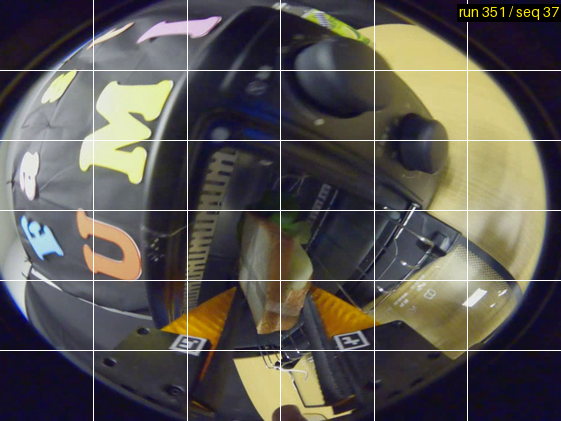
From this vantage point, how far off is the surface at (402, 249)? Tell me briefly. 6.3 in, roughly.
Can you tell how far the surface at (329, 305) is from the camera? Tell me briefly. Somewhere near 3.8 in.
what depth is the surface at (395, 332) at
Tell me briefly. About 2.3 in from the camera.
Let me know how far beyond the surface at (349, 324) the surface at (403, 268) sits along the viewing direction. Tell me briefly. Estimated 3.2 in.
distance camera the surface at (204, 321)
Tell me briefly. Roughly 3.1 in.
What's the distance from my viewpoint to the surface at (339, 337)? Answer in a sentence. It's 2.5 in away.
